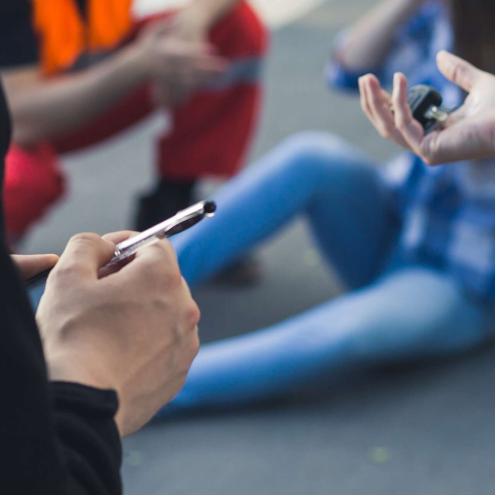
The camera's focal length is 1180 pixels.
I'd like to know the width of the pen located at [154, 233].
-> 0.01 meters
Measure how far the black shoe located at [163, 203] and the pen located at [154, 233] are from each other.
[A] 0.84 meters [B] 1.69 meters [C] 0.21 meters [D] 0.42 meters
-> A
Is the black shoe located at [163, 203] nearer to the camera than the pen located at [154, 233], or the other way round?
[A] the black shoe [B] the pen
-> B
